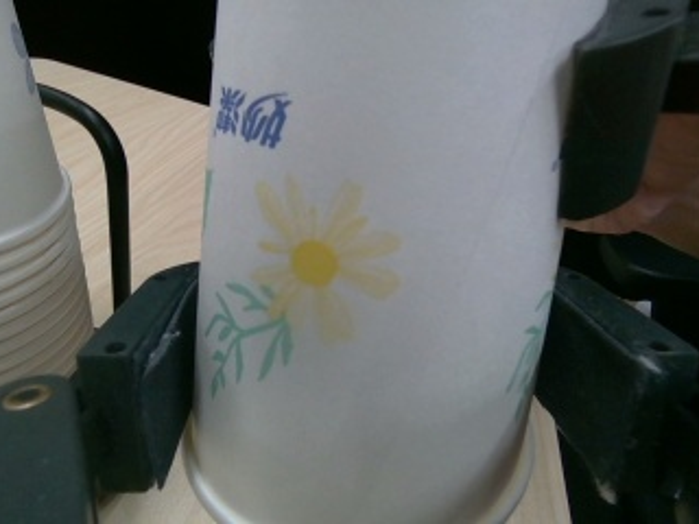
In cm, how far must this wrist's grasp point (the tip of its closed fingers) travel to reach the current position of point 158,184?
30.7

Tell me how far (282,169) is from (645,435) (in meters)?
0.059

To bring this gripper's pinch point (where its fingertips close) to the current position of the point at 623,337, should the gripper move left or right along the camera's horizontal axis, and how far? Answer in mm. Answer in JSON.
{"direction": "right", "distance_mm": 37}

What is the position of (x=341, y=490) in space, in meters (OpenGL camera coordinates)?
(-0.001, -0.032, -0.066)

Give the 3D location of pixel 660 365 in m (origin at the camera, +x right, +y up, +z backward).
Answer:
(0.040, -0.013, -0.064)

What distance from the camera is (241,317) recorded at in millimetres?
65

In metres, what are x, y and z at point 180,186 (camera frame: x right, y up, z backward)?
(-0.137, 0.061, -0.374)

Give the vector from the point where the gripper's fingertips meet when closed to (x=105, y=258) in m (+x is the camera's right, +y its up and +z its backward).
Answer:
(-0.152, 0.010, -0.168)

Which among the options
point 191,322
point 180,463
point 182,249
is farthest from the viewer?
point 182,249

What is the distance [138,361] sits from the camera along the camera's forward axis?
6.2 centimetres

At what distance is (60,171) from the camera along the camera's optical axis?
0.131 meters

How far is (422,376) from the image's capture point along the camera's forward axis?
2.42 inches

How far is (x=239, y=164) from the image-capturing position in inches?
2.35

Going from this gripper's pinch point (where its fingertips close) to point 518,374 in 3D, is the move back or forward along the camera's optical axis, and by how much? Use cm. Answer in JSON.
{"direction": "back", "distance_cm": 4.4}

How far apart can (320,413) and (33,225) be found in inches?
3.86

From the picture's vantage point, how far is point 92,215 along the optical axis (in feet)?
1.030

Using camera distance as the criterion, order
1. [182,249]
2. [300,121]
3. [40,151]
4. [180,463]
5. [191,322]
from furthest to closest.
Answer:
[182,249], [180,463], [40,151], [191,322], [300,121]

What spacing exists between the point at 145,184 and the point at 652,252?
1.258 ft

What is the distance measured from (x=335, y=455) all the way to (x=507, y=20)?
0.059 metres

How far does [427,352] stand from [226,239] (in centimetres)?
3.0

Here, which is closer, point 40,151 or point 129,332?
point 129,332

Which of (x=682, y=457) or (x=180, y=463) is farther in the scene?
(x=180, y=463)

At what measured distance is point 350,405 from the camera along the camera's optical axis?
0.062 m

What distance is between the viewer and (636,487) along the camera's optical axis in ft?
0.227

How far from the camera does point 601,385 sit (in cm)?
7.1

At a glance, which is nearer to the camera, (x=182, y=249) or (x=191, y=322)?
(x=191, y=322)
